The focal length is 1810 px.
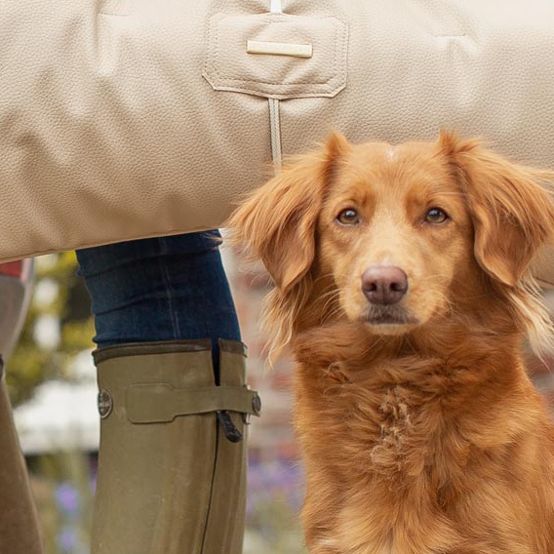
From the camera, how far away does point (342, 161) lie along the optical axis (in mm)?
2155

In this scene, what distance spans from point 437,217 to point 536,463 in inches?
12.5

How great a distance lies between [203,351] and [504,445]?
44 cm

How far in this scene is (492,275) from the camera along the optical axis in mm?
2163

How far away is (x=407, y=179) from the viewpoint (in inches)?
84.5

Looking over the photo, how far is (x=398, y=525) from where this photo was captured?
6.94 ft

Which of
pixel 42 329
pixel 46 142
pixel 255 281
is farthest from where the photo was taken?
pixel 42 329

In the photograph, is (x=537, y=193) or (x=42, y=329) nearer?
(x=537, y=193)

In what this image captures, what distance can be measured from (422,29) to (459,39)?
46mm

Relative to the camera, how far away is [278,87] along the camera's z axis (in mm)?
2117

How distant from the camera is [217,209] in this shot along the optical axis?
7.11ft

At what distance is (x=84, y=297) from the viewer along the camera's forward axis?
18.6 feet

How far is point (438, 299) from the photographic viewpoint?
2.13 meters

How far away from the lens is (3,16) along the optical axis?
2070 millimetres

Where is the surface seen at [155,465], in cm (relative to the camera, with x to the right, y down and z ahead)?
(-16, 25, 236)

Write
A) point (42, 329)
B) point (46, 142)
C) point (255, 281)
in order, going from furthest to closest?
point (42, 329) → point (255, 281) → point (46, 142)

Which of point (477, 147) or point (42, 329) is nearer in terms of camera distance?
point (477, 147)

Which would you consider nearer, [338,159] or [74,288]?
[338,159]

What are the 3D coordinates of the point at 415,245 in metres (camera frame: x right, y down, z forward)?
(0.16, -0.04, 2.14)

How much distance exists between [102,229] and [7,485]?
20.5 inches

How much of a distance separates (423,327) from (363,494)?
213mm

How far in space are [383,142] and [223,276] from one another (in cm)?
39

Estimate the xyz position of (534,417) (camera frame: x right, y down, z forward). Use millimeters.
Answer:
(313, 171, 2205)
